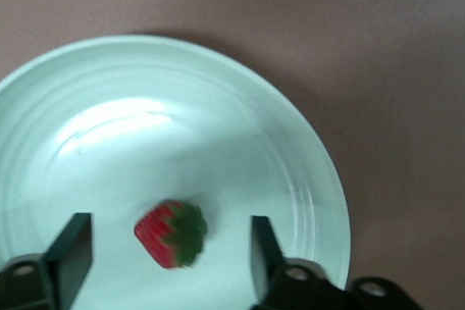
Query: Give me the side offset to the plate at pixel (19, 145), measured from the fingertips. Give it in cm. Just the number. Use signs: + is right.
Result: -8.0
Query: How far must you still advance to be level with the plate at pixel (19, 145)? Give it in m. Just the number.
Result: 0.040
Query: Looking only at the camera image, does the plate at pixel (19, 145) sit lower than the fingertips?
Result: no
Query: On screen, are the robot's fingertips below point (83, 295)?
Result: no
